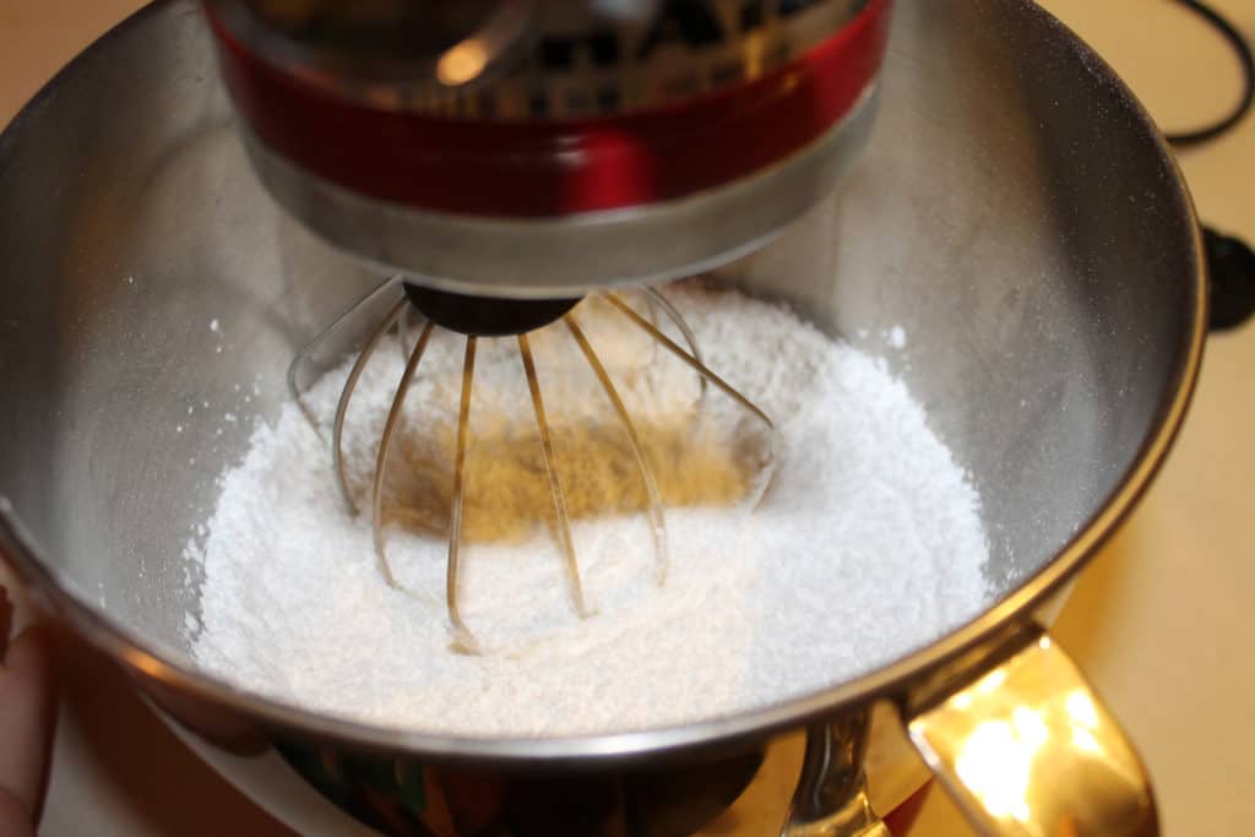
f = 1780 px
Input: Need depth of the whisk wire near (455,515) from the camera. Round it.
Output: It's about 36 cm away.
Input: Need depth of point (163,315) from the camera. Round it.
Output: It's about 39 cm away.
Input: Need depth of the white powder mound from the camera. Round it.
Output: It's about 38 cm away.
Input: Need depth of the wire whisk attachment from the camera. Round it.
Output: It's about 42 cm away.
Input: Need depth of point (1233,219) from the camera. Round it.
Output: It's about 44 cm away.
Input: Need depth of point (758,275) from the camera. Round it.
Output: It's about 44 cm away.
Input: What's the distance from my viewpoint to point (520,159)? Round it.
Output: 26 cm, roughly.
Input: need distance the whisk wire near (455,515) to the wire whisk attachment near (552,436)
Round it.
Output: My estimate is 7 cm.
